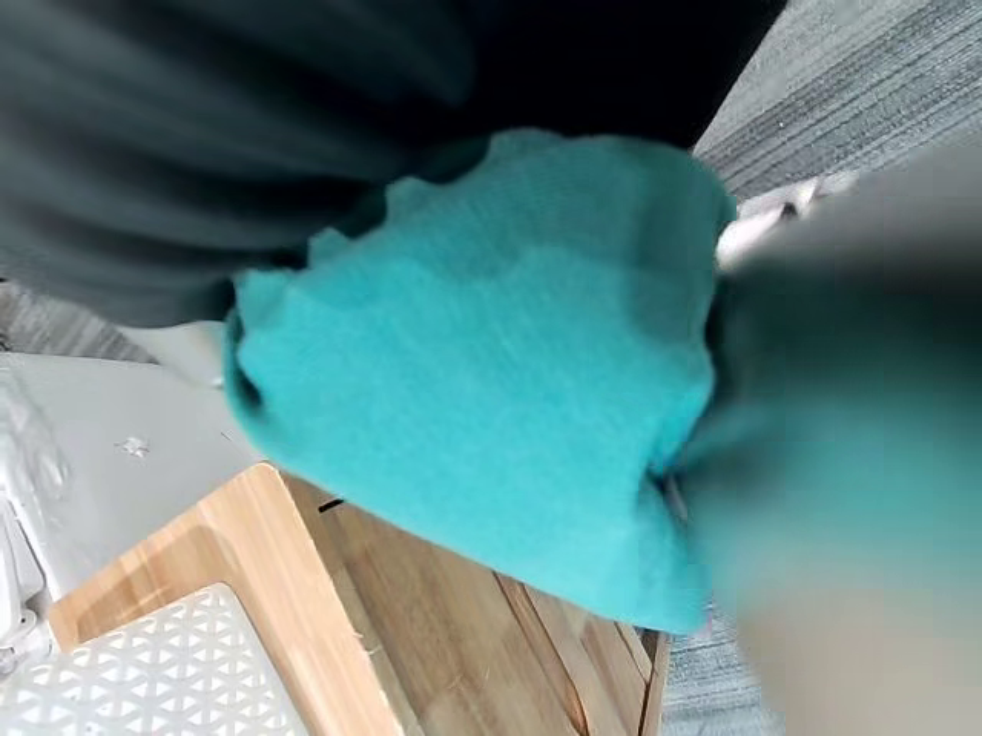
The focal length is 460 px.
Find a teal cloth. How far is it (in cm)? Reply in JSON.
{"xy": [479, 367], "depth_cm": 6.3}
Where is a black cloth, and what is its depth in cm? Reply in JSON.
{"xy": [186, 138], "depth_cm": 4.6}
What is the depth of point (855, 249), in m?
0.072
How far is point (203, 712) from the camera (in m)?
0.281
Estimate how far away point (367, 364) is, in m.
0.067
